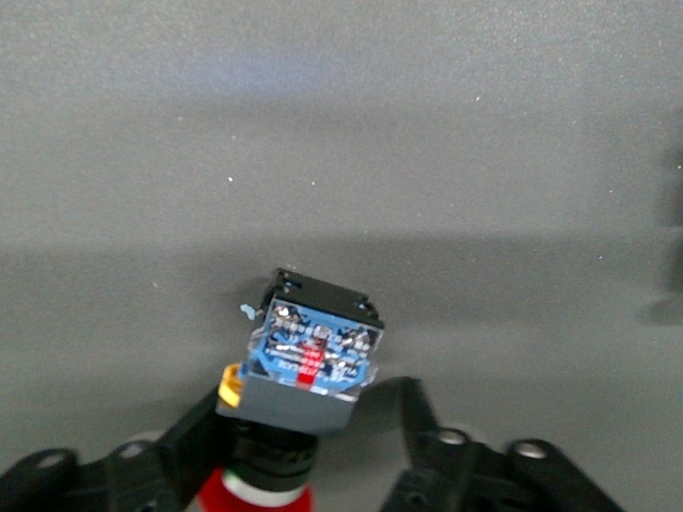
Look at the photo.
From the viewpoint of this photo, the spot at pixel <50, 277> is 5.1 inches away.
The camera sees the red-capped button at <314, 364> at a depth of 4.4 inches.
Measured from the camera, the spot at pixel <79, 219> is 4.9 inches away.
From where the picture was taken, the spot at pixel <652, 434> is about 6.8 inches away.
